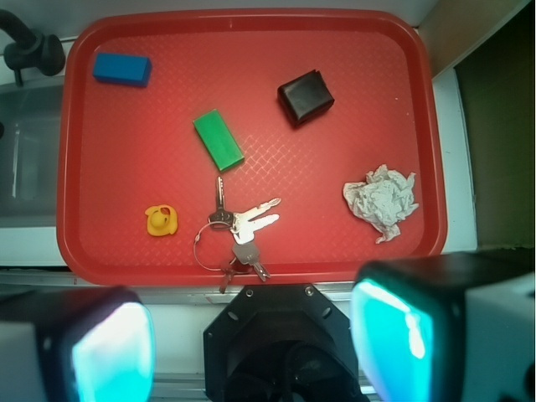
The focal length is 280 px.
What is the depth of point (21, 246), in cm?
29.8
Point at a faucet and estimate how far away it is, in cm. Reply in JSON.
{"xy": [29, 51], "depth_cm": 27.6}
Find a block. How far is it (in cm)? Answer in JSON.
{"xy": [121, 69], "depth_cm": 29.9}
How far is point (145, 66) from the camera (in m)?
0.300
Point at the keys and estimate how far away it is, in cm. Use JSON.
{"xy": [239, 228], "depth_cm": 29.0}
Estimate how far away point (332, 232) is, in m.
0.295
